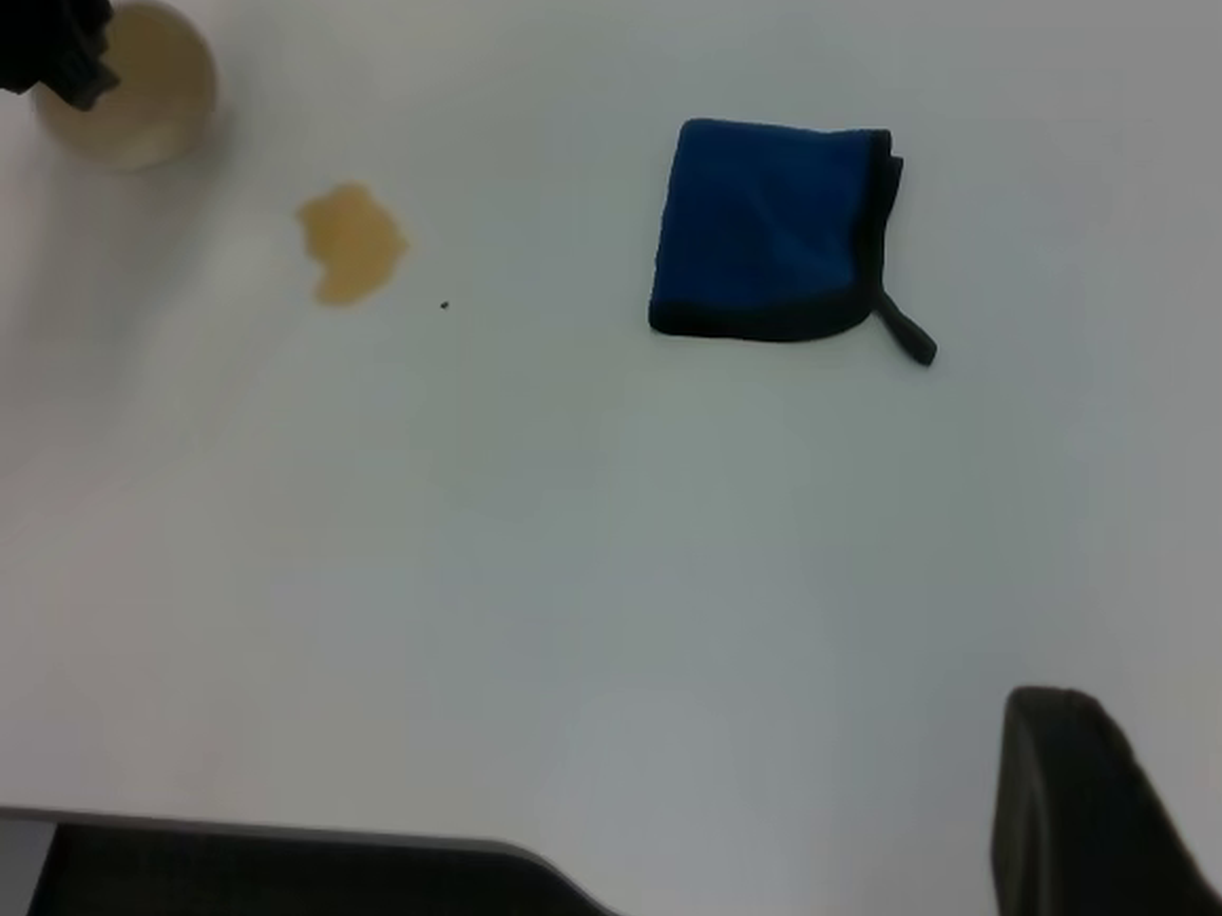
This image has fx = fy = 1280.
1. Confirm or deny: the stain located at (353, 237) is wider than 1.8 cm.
yep
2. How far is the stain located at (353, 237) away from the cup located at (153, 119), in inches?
4.3 in
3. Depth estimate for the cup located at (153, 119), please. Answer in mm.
618 mm
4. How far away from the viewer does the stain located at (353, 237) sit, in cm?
61.8 cm
